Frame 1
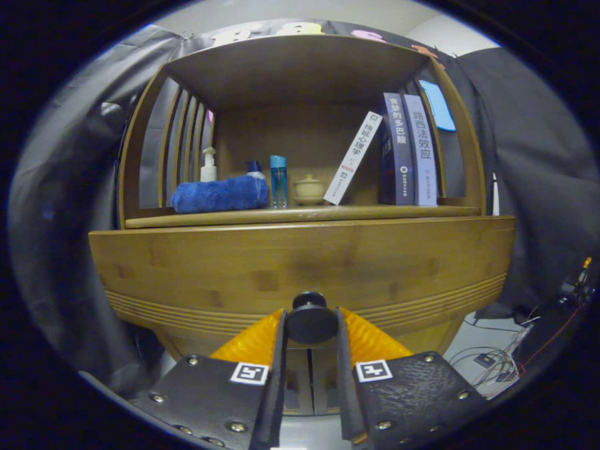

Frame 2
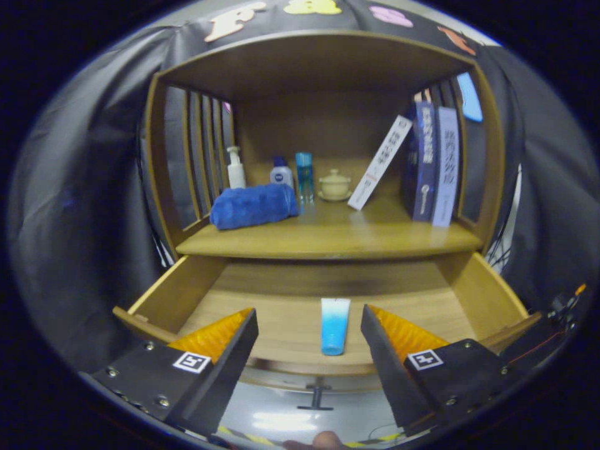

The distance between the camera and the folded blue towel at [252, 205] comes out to 36.8 centimetres.
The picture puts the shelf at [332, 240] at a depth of 30.7 centimetres.
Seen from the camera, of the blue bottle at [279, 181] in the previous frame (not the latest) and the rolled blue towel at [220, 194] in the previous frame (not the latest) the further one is the blue bottle.
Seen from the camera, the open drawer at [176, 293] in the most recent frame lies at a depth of 27.2 centimetres.
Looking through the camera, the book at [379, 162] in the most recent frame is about 37.7 centimetres away.
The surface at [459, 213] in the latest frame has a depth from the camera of 31.3 centimetres.
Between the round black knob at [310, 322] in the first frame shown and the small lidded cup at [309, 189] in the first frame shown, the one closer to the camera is the round black knob.
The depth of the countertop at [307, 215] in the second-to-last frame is 22.0 centimetres.
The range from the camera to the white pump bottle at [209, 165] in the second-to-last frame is 46.9 centimetres.
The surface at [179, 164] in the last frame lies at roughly 58.3 centimetres from the camera.
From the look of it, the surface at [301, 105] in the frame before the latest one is 53.2 centimetres from the camera.
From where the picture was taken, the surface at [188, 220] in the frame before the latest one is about 22.9 centimetres away.
